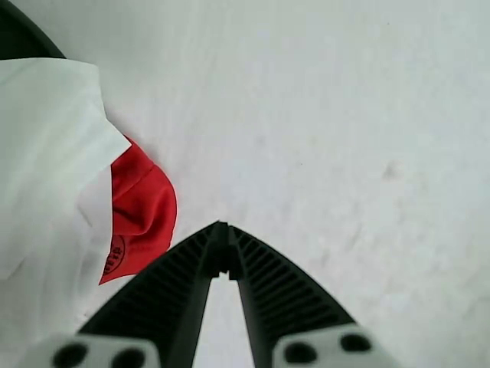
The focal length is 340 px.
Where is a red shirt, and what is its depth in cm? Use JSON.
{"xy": [142, 215], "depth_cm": 19.4}
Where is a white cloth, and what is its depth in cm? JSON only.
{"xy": [45, 152], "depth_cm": 16.3}
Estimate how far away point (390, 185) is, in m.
0.21
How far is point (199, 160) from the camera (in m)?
0.21
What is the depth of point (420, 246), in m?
0.23
